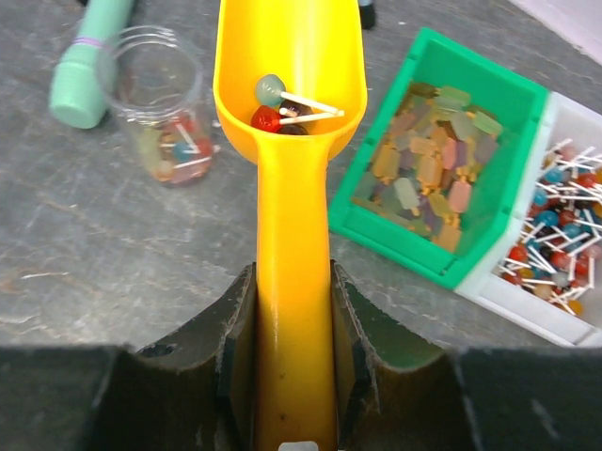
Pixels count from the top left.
Find which of point (350, 98) and point (471, 67) lies farther from the camera.

point (471, 67)

Would you say point (324, 373) is behind point (392, 193), depth-wise, from the camera's view?

No.

Distance from point (324, 373) to point (579, 415)? Answer in meters. No need to be exact.

0.08

Quick one: how much further out is point (581, 157) than point (486, 403)? Answer in meters. No need to be exact.

0.33

Checking: how far is point (579, 415) from my camera right now? Answer in meters. No need to be exact.

0.03

Distance of point (581, 157) relative to point (471, 67)? Answer in meters. No need to be exact.

0.13

